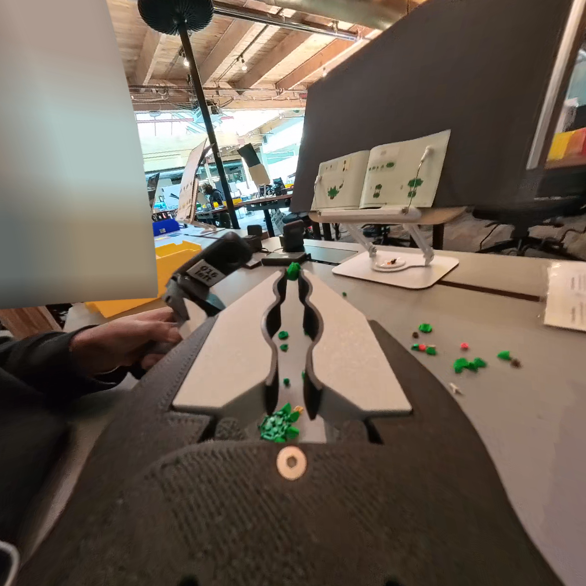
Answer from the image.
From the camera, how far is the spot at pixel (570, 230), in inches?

About 89.1 inches

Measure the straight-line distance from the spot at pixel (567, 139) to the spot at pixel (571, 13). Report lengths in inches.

About 51.8 inches

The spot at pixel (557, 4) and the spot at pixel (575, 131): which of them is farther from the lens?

The spot at pixel (575, 131)

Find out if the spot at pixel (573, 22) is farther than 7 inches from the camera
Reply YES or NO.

YES

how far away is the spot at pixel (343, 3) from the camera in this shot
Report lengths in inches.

About 111.6 inches

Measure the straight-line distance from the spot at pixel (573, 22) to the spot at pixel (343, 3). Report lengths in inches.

About 158.7 inches

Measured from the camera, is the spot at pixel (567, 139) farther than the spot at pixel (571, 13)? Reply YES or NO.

YES

